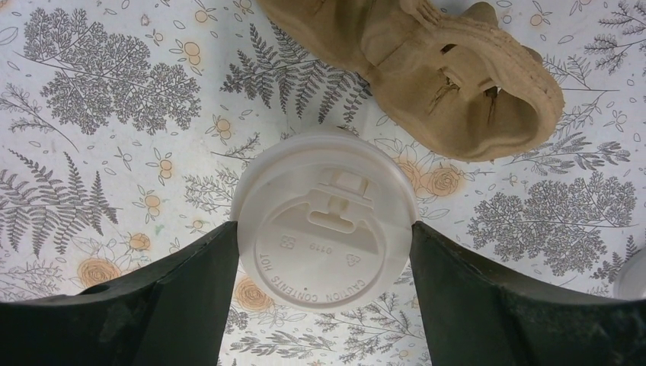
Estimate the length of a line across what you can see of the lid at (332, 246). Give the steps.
Physical size ≈ 8.4 cm
Endpoints: (305, 133), (347, 308)
Apparent size = √((347 - 305)² + (308 - 133)²) = 180 px
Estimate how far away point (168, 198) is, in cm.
28.6
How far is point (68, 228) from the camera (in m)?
0.292
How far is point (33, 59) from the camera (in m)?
0.245
